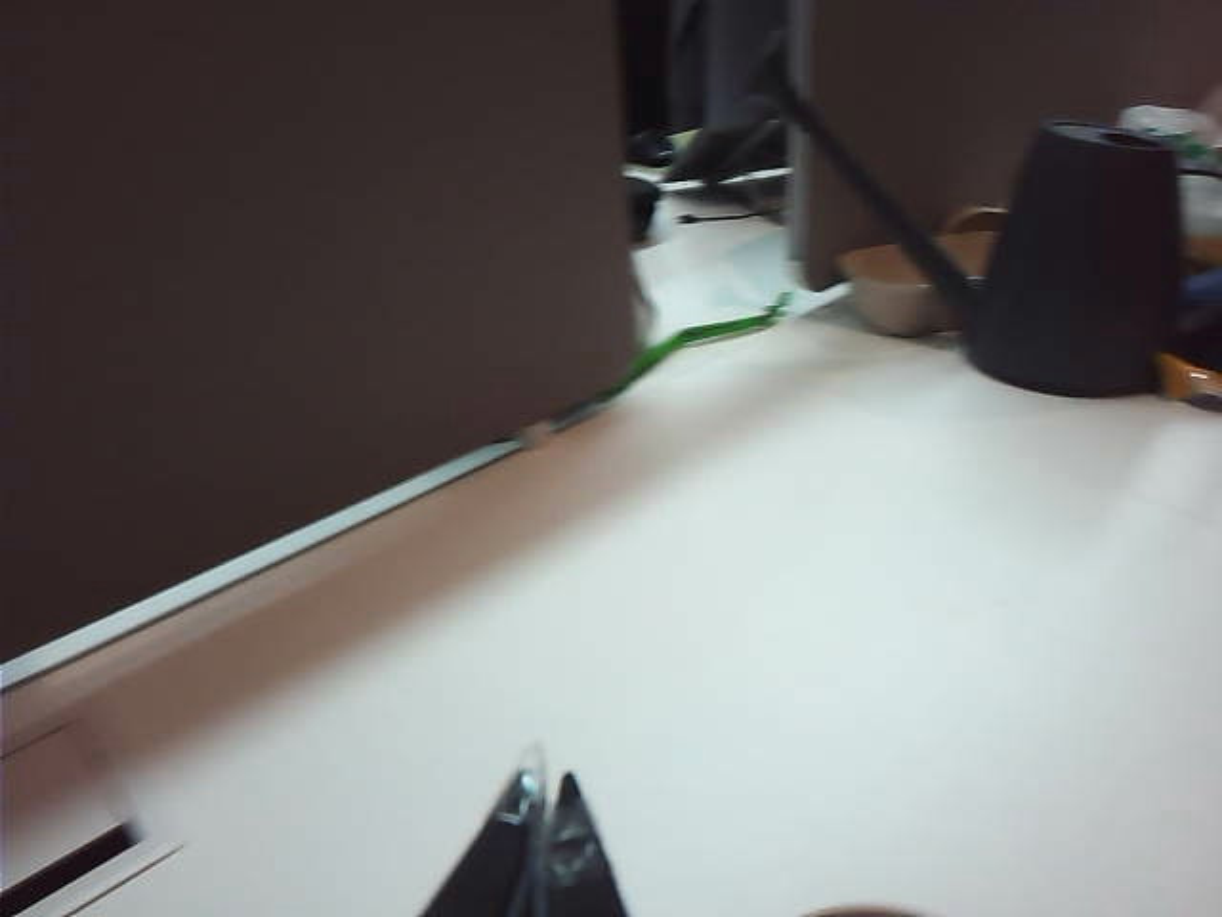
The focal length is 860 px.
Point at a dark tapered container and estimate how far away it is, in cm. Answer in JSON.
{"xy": [1093, 258], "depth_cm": 58.9}
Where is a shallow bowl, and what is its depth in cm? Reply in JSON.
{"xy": [909, 285], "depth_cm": 70.4}
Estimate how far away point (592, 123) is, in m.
0.531
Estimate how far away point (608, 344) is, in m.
0.611
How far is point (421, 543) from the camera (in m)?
0.513
